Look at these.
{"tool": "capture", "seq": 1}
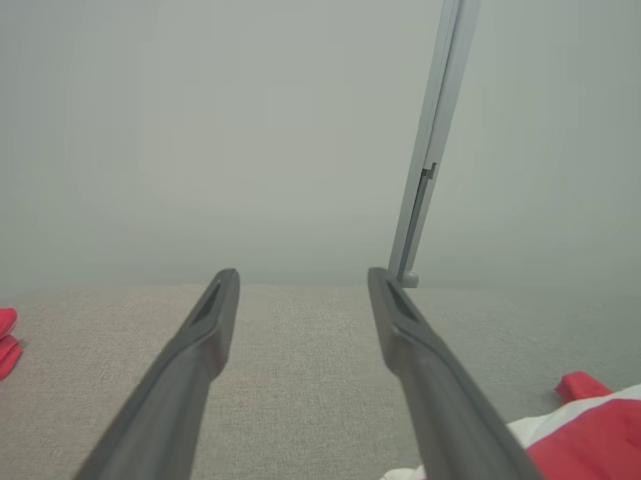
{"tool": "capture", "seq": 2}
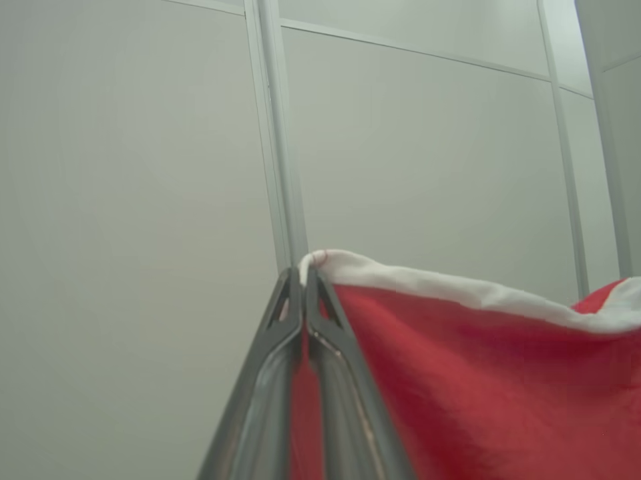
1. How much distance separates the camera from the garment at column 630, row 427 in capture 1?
21.1cm.
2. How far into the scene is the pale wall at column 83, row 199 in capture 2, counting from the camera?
Its depth is about 47.1cm.
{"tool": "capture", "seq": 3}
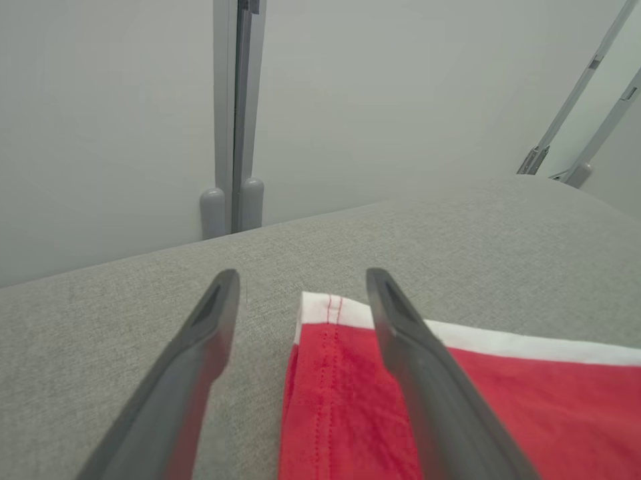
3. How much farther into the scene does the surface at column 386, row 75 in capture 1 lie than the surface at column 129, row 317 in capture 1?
Something like 26.7cm.
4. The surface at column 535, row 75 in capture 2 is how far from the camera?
108.9cm from the camera.
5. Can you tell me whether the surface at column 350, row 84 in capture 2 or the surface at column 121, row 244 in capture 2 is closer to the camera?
The surface at column 121, row 244 in capture 2 is closer to the camera.
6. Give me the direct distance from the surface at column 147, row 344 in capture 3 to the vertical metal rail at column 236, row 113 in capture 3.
Estimated: 39.3cm.
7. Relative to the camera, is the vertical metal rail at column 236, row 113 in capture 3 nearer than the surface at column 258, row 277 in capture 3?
No.
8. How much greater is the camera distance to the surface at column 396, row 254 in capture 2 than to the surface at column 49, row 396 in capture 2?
Around 32.9cm deeper.
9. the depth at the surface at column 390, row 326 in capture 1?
Roughly 8.4cm.
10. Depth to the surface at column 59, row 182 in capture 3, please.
It's 37.4cm away.
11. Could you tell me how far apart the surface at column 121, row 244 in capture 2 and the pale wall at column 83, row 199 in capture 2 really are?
Looks like 8.3cm.
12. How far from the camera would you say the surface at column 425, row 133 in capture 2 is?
Somewhere near 82.7cm.
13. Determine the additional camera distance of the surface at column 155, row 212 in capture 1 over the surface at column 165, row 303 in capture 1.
The surface at column 155, row 212 in capture 1 is 26.6cm farther back.
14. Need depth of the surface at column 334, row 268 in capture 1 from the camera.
The camera is 76.0cm from the surface at column 334, row 268 in capture 1.
